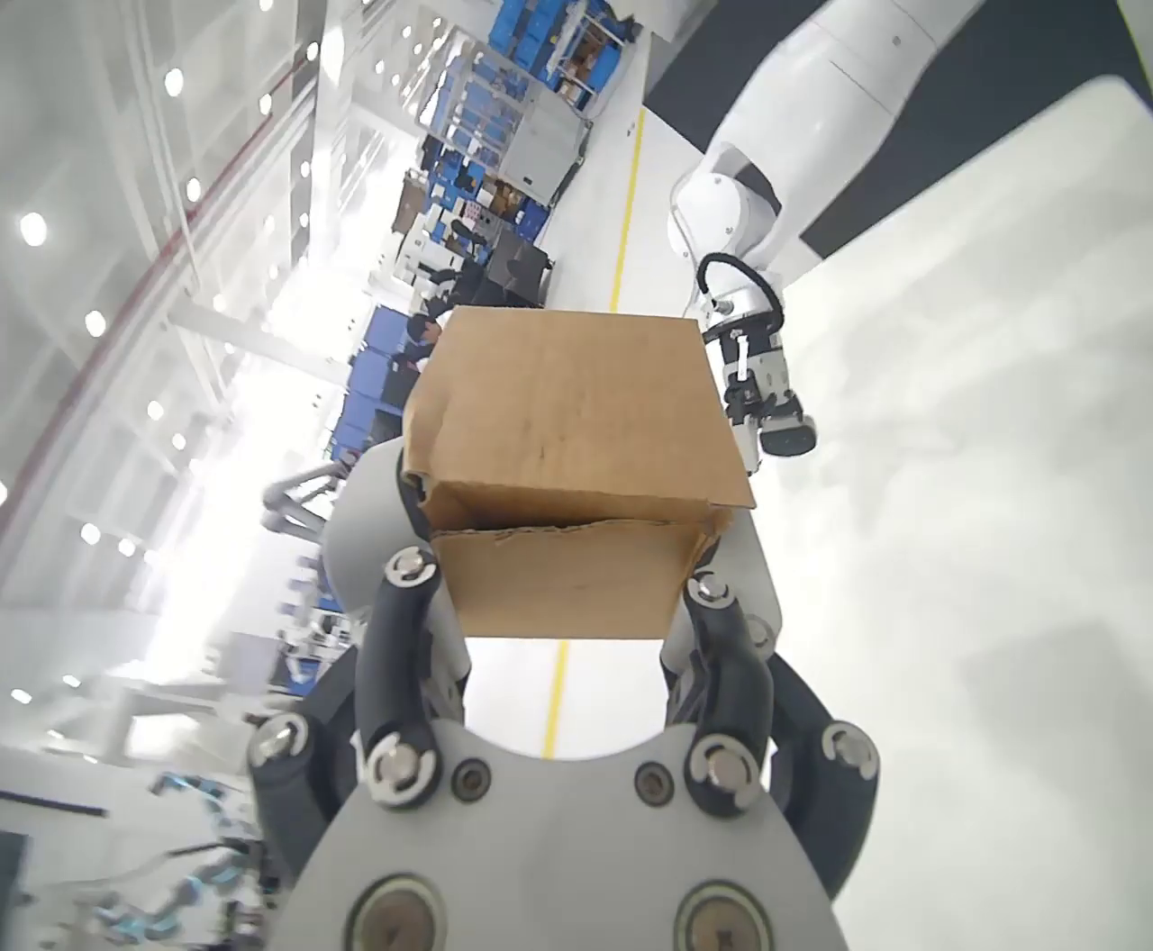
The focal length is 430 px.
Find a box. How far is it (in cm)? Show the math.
Pixel: (574, 457)
Opposite edges: (405, 470), (746, 477)
Span in pixels = sqrt((746 - 405)^2 + (477 - 470)^2) = 341 px
Physical span: about 7.8 cm
Distance = focal length * physical span / span in pixels = 430 * 7.8 / 341 = 9.8 cm
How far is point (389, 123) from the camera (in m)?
6.719
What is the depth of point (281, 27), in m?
5.622
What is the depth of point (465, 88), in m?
5.294
